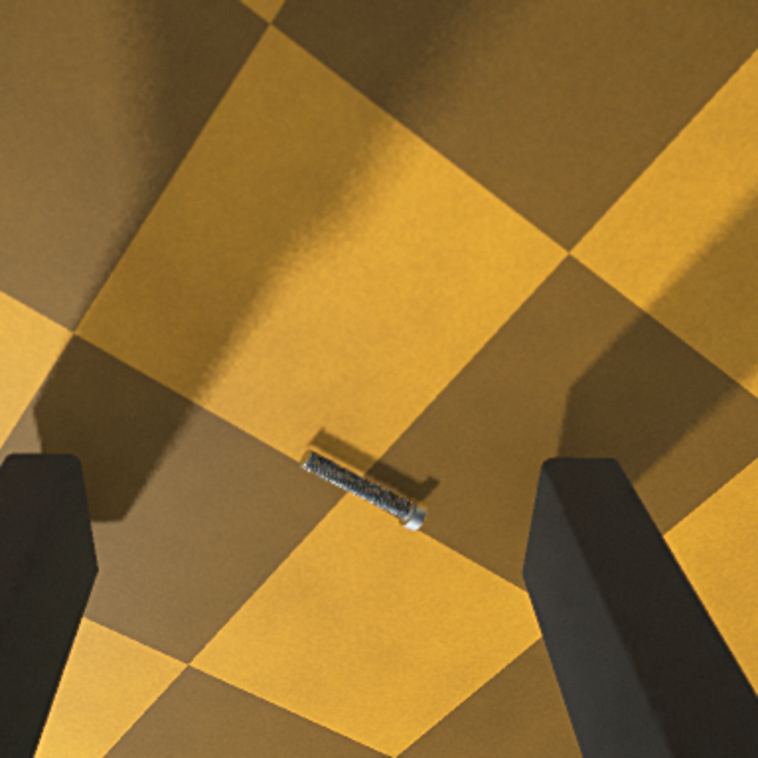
Query: To grab the surface at (190,642), do I steer left or right?
A) left
B) right
Result: A) left
Query: Give the sideways, vertical and forward/back distances from the fingertips to the bolt. Use centimetres.
Result: 0.8 cm to the right, 0.2 cm up and 0.2 cm forward
Query: Should the gripper go up or down in the onboard camera view so it's aimed squarely at the surface at (628,151)?
A) up
B) down
Result: A) up
Query: Compute the distance along the gripper's forward axis from the finger tips to the surface at (492,737). Use centimetres.
Result: 0.8 cm
Query: How far to the left or right of where the gripper is pointing is the surface at (628,151)?
A) 3.8 cm to the left
B) 3.8 cm to the right
Result: B) 3.8 cm to the right
Query: For alignment with the surface at (492,737), would you move the gripper left or right?
A) left
B) right
Result: B) right
Query: Ignoring left-right and up-down, how far ahead of the fingers along the gripper's axis is the surface at (190,642)? Use centimetres.
Result: 0.5 cm
Query: To center the gripper's aim on the surface at (492,737), which vertical direction in the camera picture?
A) up
B) down
Result: B) down
